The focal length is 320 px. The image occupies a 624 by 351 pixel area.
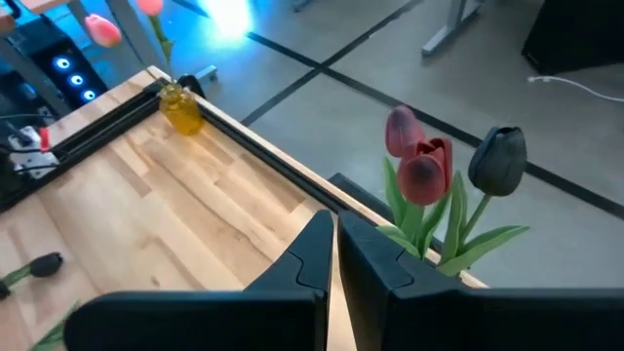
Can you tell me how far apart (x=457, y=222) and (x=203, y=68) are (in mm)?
2428

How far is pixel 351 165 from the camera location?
64.97 inches

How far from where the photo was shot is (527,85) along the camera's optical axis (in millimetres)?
1842

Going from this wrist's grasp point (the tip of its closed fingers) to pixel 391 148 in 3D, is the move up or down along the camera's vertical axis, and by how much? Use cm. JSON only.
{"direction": "up", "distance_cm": 3.9}

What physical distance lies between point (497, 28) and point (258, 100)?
1.75 metres

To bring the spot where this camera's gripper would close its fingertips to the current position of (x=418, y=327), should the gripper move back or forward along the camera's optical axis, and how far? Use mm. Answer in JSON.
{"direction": "back", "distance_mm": 60}

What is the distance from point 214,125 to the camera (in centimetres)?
70.4

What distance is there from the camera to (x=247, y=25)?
264.6cm

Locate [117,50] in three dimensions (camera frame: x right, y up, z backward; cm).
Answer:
(-156.8, 99.4, -255.7)

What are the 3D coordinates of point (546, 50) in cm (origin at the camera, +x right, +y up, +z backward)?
(137.4, 70.9, -181.9)

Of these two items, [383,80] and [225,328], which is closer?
[225,328]

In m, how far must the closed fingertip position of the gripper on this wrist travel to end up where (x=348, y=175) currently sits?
1.51

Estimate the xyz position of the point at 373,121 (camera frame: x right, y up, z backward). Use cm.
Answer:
(36.6, 29.2, -181.9)

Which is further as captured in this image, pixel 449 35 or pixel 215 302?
pixel 449 35

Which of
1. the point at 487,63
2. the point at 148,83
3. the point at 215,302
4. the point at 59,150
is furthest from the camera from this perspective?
the point at 487,63

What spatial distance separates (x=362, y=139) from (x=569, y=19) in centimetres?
124.5

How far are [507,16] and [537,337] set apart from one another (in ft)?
9.50

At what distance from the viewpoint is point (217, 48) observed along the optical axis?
8.169 ft

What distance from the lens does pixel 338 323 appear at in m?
0.43

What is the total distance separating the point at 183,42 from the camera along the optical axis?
2.60 m

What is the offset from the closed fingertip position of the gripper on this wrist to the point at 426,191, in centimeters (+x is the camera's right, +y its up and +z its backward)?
(5.9, 0.7, -8.0)

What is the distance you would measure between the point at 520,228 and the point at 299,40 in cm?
244.2

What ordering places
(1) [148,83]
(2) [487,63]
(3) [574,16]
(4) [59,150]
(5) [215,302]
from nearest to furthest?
(5) [215,302] → (4) [59,150] → (1) [148,83] → (3) [574,16] → (2) [487,63]

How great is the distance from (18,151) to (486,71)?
2.22m

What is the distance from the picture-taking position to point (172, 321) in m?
0.03

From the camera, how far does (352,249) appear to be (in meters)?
0.08

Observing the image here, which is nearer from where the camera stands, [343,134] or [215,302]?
[215,302]
